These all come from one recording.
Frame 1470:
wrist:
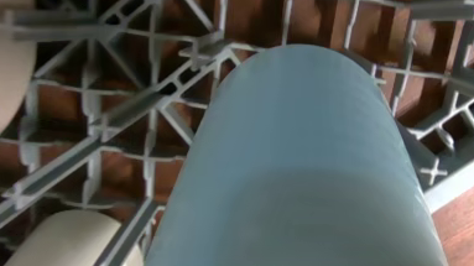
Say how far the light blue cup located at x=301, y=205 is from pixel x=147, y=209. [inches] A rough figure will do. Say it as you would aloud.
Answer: Eight inches.
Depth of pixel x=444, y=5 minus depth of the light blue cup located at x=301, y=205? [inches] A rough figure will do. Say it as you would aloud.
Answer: Four inches.
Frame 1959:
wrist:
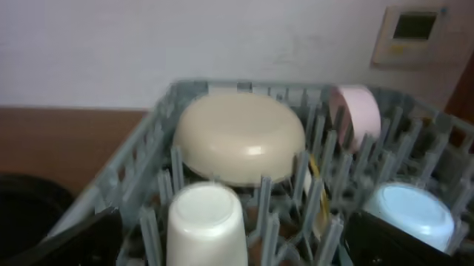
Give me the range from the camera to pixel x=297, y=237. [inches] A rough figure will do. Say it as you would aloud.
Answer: Eleven inches.
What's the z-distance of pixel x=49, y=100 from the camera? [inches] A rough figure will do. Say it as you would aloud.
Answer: Twenty-four inches.
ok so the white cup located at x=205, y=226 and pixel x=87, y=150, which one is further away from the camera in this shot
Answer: Pixel x=87, y=150.
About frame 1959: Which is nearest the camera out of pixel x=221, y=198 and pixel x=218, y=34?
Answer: Pixel x=221, y=198.
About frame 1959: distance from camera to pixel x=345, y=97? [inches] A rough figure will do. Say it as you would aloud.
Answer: Fifteen inches.
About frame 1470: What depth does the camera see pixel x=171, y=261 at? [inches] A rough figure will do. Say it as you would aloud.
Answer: Three inches.
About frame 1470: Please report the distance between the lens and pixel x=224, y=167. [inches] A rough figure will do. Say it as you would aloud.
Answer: Three inches.
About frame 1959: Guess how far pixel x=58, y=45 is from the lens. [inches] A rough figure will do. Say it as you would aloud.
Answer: Twenty-two inches.
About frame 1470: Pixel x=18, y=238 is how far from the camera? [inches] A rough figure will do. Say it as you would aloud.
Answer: Eleven inches.
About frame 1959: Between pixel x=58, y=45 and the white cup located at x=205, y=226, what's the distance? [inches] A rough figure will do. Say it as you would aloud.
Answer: Twenty-four inches.
